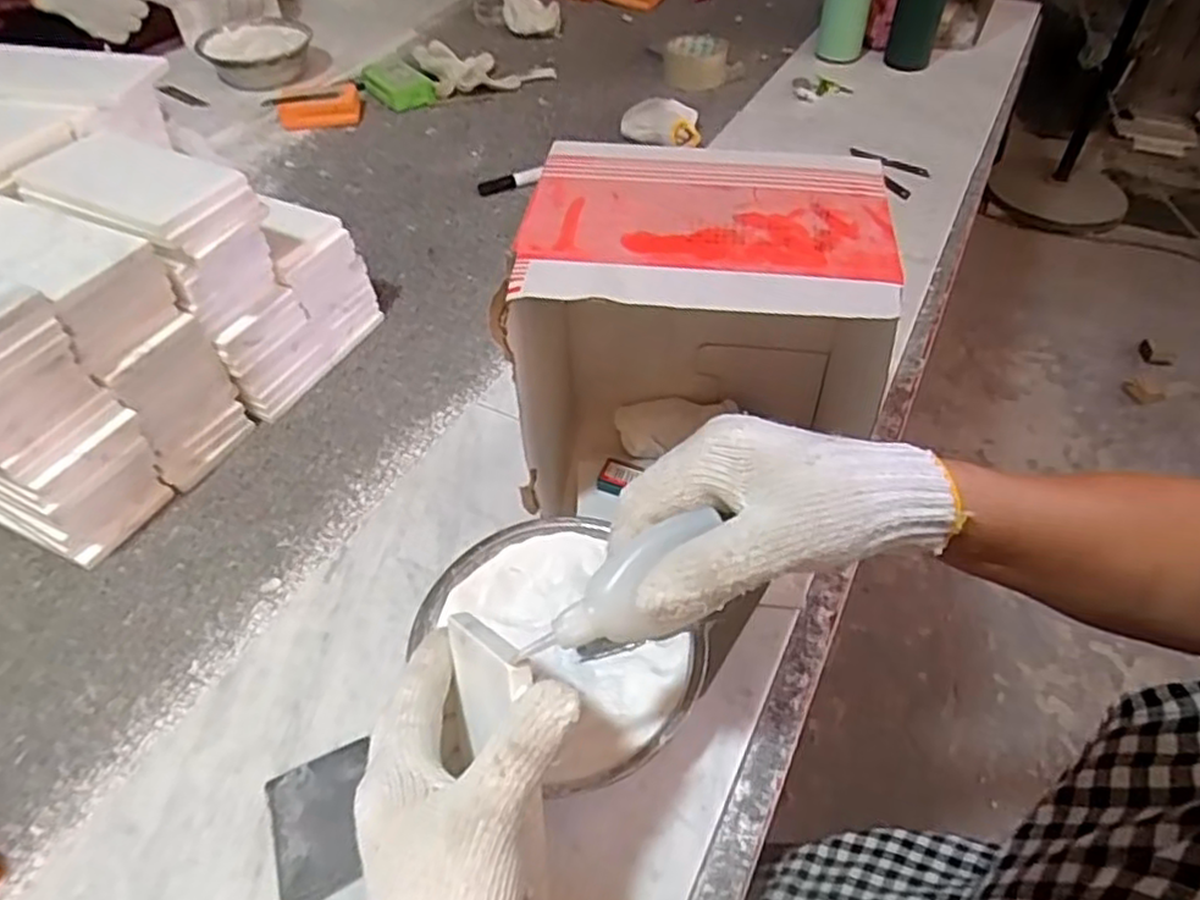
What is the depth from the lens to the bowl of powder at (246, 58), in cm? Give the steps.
Edges: (195, 52), (310, 32)
Physical span across the view ≈ 16.5 cm
Apparent span = √((310 - 195)² + (52 - 32)²) = 117 px
Focal length ≈ 750 px
Distance = focal length × physical span / apparent span = 750 × 16.5 / 117 = 105.8 cm
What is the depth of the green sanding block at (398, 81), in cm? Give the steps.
Edges: (369, 65), (430, 106)
Physical span across the view ≈ 10.2 cm
Apparent span = √((430 - 369)² + (106 - 65)²) = 73 px
Distance = focal length × physical span / apparent span = 750 × 10.2 / 73 = 104.8 cm
